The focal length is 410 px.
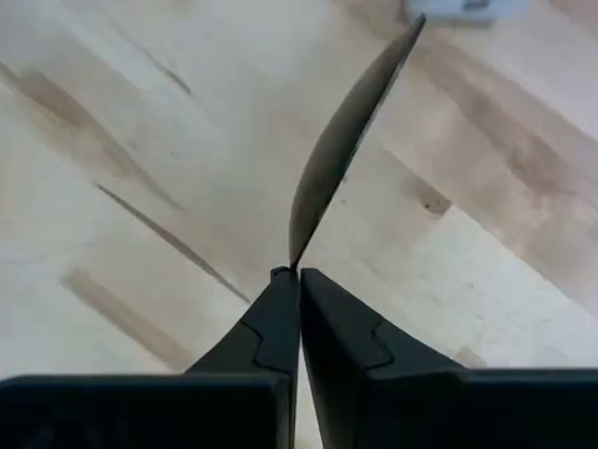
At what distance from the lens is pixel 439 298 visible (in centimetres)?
17.9

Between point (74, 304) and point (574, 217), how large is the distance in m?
0.22

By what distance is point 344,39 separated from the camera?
16.9 centimetres

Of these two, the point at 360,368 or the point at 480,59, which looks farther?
the point at 480,59

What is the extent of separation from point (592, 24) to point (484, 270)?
11.0cm

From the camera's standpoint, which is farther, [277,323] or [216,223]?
[216,223]

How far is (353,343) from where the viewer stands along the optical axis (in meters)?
0.07

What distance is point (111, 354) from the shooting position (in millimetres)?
171

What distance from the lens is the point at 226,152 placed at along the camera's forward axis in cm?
16.8

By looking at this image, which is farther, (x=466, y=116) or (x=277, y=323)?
(x=466, y=116)

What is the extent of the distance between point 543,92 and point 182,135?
152 mm

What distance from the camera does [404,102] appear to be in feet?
0.57

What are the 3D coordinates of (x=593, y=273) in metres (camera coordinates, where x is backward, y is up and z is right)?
(-0.184, -0.021, 0.126)

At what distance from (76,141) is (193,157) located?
1.97 inches

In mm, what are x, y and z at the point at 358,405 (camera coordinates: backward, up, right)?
(-63, -28, 9)

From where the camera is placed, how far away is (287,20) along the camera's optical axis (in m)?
0.17

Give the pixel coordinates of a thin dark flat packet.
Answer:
(343,141)

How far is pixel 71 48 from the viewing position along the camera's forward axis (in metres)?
0.16
